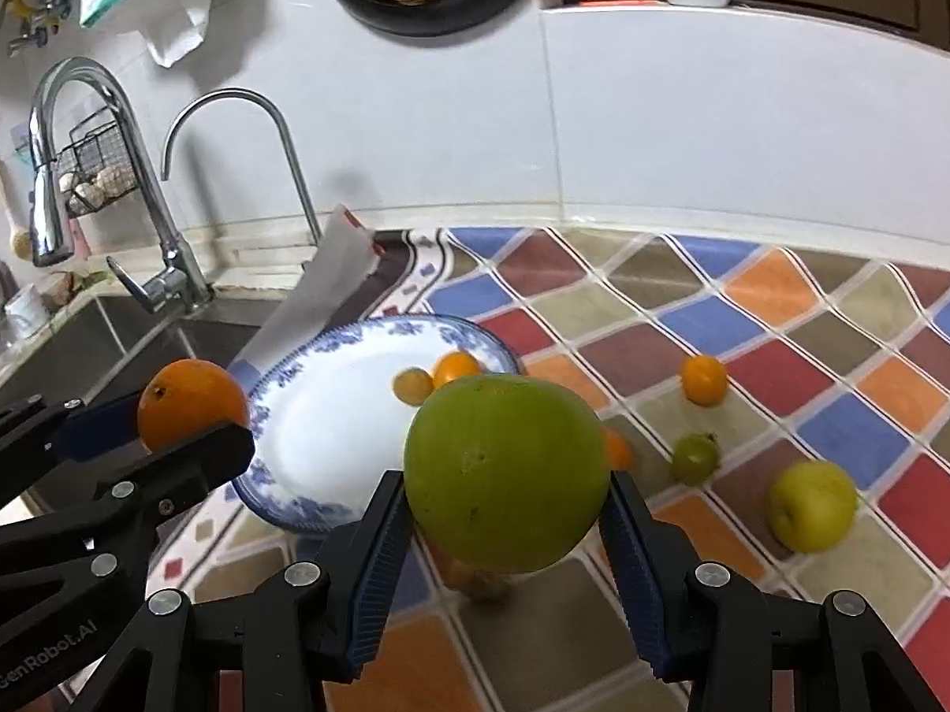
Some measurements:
Input: When passing the big green apple at pixel (505, 472) over to the yellow-green apple at pixel (813, 506), does the object travel rightward in the photo?
a: yes
b: no
Output: a
Input: Turn this picture upside down. Is the small green fruit at pixel (694, 457) then on the left or right of the big green apple at pixel (505, 472)?
a: left
b: right
Output: a
Input: Should the operator aim the camera further left or right to push the plate at pixel (318, 432) out of the frame sooner?
a: right
b: left
Output: a
Input: If the lens is focused on the yellow-green apple at pixel (813, 506), should I tell the photographer to turn the focus nearer or farther to sharpen the small brownish fruit at pixel (413, 386)?
a: farther
b: nearer
Output: a
